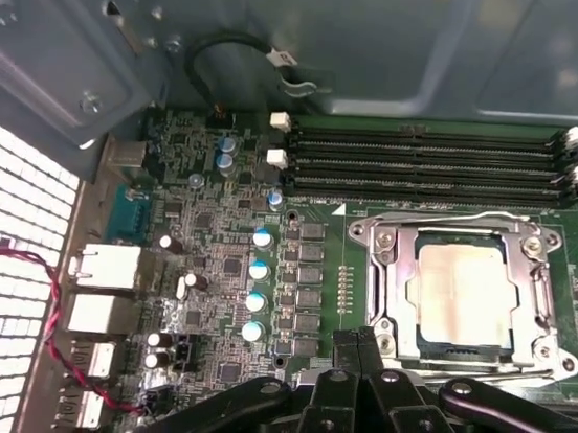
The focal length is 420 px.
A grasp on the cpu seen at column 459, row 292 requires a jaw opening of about 4.8 cm.
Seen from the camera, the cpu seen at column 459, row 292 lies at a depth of 18.3 cm.
